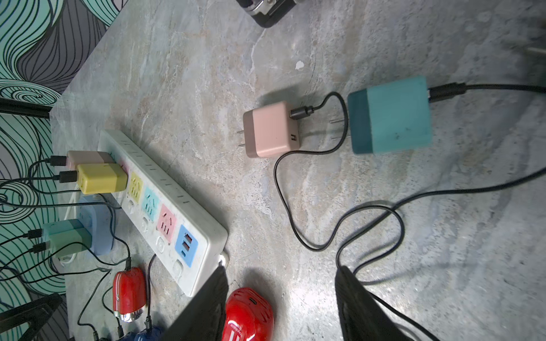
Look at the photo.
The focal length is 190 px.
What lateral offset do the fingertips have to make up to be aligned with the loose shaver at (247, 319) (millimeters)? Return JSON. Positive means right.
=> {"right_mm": -29}
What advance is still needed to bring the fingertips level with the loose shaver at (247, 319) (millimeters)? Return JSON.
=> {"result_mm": 38}
